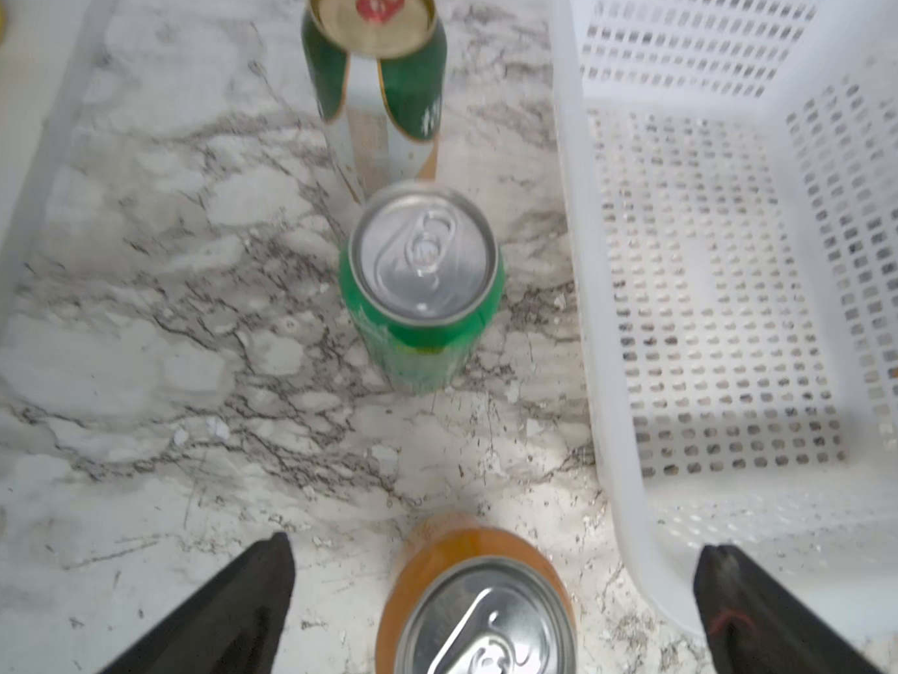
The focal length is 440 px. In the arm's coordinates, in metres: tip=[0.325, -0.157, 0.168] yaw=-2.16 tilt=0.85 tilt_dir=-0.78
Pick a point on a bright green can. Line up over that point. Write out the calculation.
Bright green can: at (419, 263)
Where the gripper would land: (434, 519)
Gap right in the image ≈ -0.019 m
Gap up in the image ≈ 0.086 m
Image right, in the arm's axes = (cos(yaw), sin(yaw)) = (cos(-2.16), sin(-2.16)) = (-0.556, -0.831)
Image up, in the arm's axes = (-sin(yaw), cos(yaw)) = (0.831, -0.556)
Move = gap right · image right + gap up · image up = -0.019 · (-0.556, -0.831) + 0.086 · (0.831, -0.556) = (0.082, -0.032) m
New position = tip + move = (0.325, -0.157) + (0.082, -0.032) = (0.407, -0.189) m
Distance to move = √(0.082² + (-0.032)²) = 0.088 m
Lined up to begin with (within 0.02 m)? 0.088 ≥ 0.02, so no
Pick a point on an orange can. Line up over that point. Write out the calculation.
Orange can: at (475, 628)
Where the gripper would land: (434, 519)
Gap right in the image ≈ 0.005 m
Gap up in the image ≈ -0.023 m
Image right, in the arm's axes = (cos(yaw), sin(yaw)) = (cos(-2.16), sin(-2.16)) = (-0.556, -0.831)
Image up, in the arm's axes = (-sin(yaw), cos(yaw)) = (0.831, -0.556)
Move = gap right · image right + gap up · image up = 0.005 · (-0.556, -0.831) + (-0.023) · (0.831, -0.556) = (-0.022, 0.009) m
New position = tip + move = (0.325, -0.157) + (-0.022, 0.009) = (0.303, -0.148) m
Distance to move = √((-0.022)² + 0.009²) = 0.024 m
Lined up to begin with (within 0.02 m)? 0.024 ≥ 0.02, so no
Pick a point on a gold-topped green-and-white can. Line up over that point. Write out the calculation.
Gold-topped green-and-white can: at (371, 29)
Where the gripper would land: (434, 519)
Gap right in the image ≈ -0.044 m
Gap up in the image ≈ 0.187 m
Image right, in the arm's axes = (cos(yaw), sin(yaw)) = (cos(-2.16), sin(-2.16)) = (-0.556, -0.831)
Image up, in the arm's axes = (-sin(yaw), cos(yaw)) = (0.831, -0.556)
Move = gap right · image right + gap up · image up = -0.044 · (-0.556, -0.831) + 0.187 · (0.831, -0.556) = (0.180, -0.067) m
New position = tip + move = (0.325, -0.157) + (0.180, -0.067) = (0.505, -0.224) m
Distance to move = √(0.180² + (-0.067)²) = 0.192 m
Lined up to begin with (within 0.02 m)? 0.192 ≥ 0.02, so no
